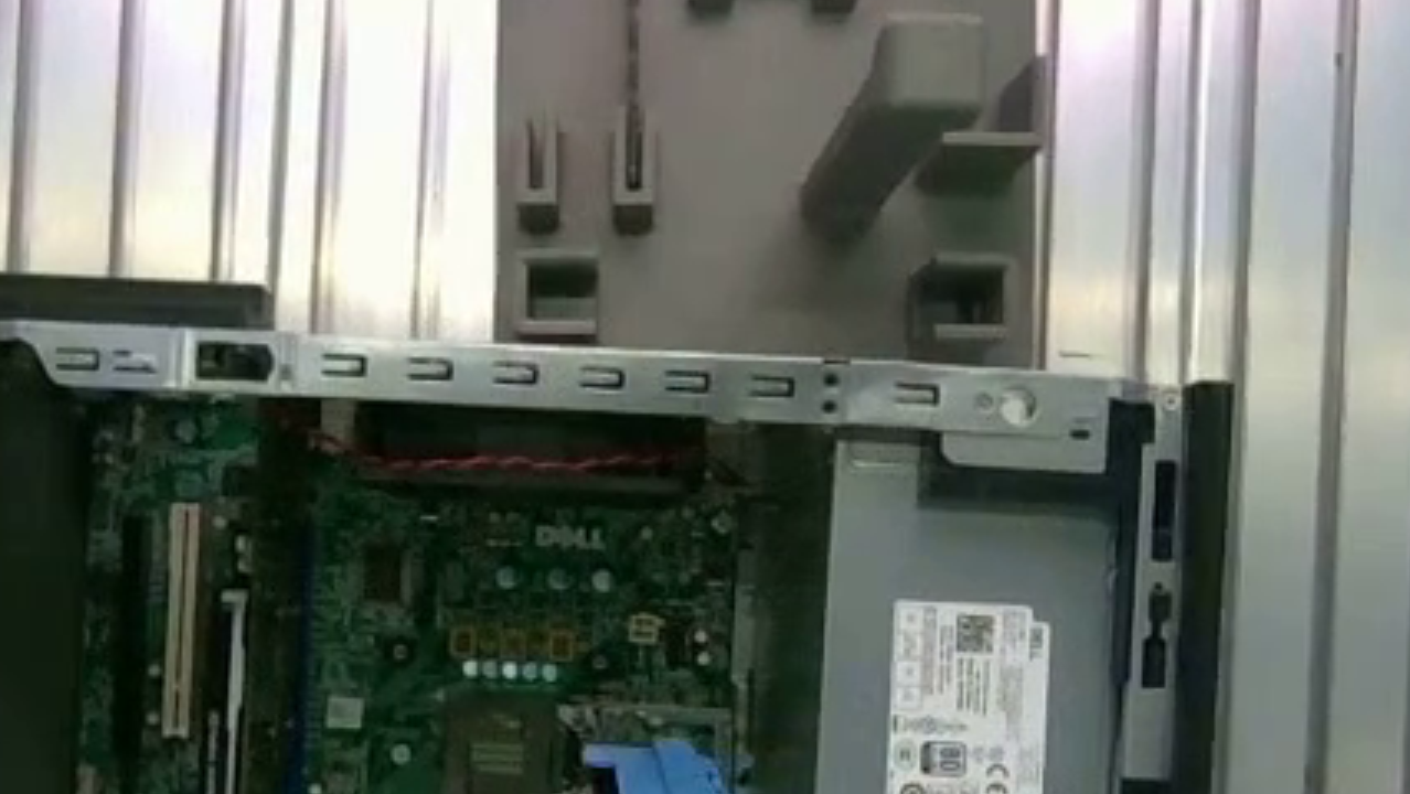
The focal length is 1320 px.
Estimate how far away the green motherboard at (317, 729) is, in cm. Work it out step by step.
Physical span: about 24.4 cm
Endpoints: (82, 720), (737, 747)
Span in the image = sqrt((737 - 82)^2 + (747 - 720)^2) = 656 px
Depth = focal length * physical span / span in the image = 1320 * 24.4 / 656 = 49.1 cm
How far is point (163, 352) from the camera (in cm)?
33.6
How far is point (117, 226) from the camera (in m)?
0.510
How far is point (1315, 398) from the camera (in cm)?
51.6
